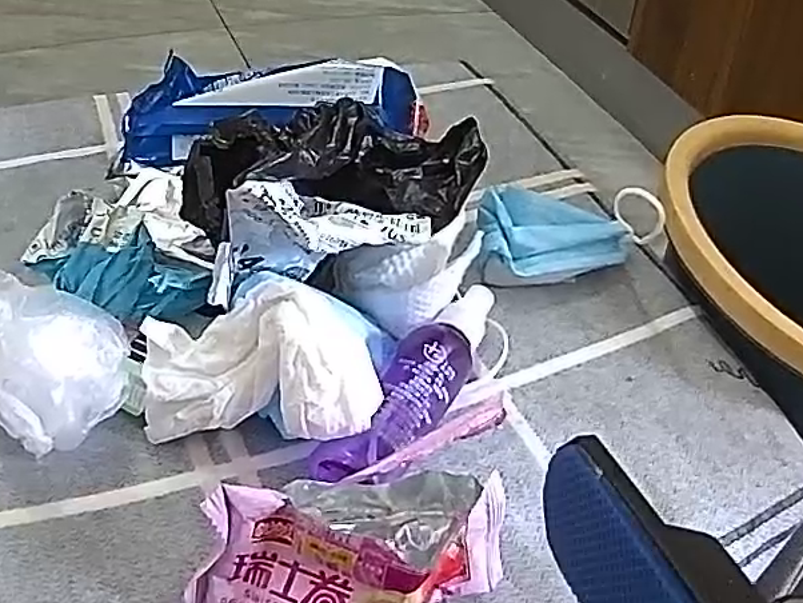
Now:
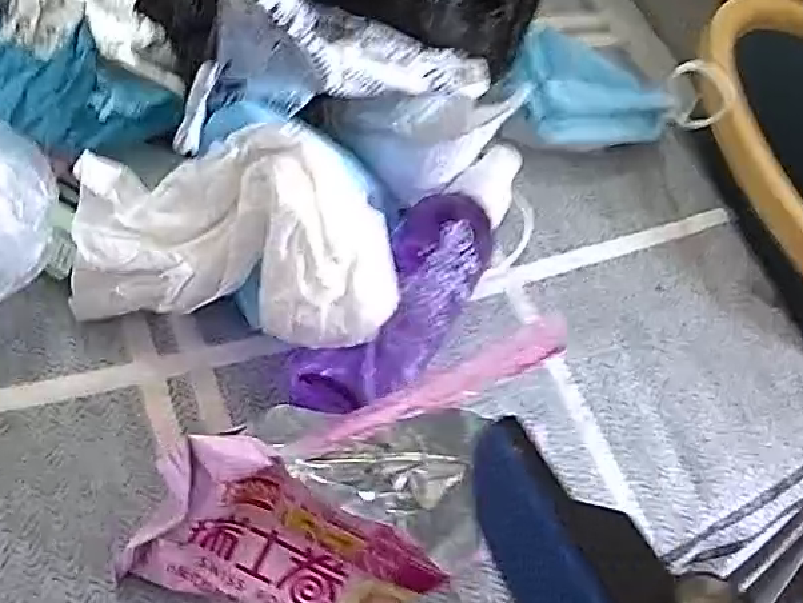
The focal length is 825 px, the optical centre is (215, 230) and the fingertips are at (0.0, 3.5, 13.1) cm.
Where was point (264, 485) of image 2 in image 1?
[282, 524]
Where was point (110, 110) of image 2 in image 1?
[165, 286]
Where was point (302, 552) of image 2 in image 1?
[317, 576]
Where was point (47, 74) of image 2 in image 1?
[117, 263]
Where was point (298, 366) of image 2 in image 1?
[318, 458]
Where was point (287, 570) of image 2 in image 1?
[308, 591]
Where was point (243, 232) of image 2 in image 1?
[264, 362]
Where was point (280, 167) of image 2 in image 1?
[283, 310]
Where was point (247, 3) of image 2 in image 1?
[244, 194]
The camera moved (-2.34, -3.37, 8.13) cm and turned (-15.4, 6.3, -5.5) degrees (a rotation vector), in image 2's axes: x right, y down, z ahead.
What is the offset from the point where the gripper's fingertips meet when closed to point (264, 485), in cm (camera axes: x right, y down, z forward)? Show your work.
Same point in image 1: (282, 524)
Lens distortion: small
With the camera's turn undone = (282, 524) rotated by (15.4, -6.3, 5.5) degrees = (173, 291)
Shift in y = 291 - 485 = -194 px
Pixels from centre = 291 - 230 = 61 px
Depth = (focal length × move down - pixels from centre × move ahead) / shift = (825 × (-3.37) - 61 × 8.13) / (-194) = (-2780.25 - 495.93) / (-194) = -3276.18 / (-194) = 16.9 cm
Right of the camera ≈ 1.0 cm
Down from the camera ≈ 5.4 cm
From the fingertips = (right, down, depth) - fingertips = (1.0, 5.4, 16.9) - (0.0, 3.5, 13.1) = (1.0, 1.9, 3.8) cm
Between the fingers? no
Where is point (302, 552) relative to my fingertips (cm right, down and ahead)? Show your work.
Same point in image 1: (317, 576)
Lens distortion: large, but it has little effect on this depth
With the camera's turn undone = (317, 576) rotated by (15.4, -6.3, 5.5) degrees = (201, 339)
Shift in y = 339 - 552 = -213 px
Pixels from centre = 339 - 230 = 109 px
Depth = (focal length × move down - pixels from centre × move ahead) / shift = (825 × (-3.37) - 109 × 8.13) / (-213) = (-2780.25 - 886.17) / (-213) = -3666.42 / (-213) = 17.2 cm
Right of the camera ≈ 1.9 cm
Down from the camera ≈ 7.1 cm
From the fingertips = (right, down, depth) - fingertips = (1.9, 7.1, 17.2) - (0.0, 3.5, 13.1) = (1.9, 3.6, 4.1) cm
Between the fingers? no
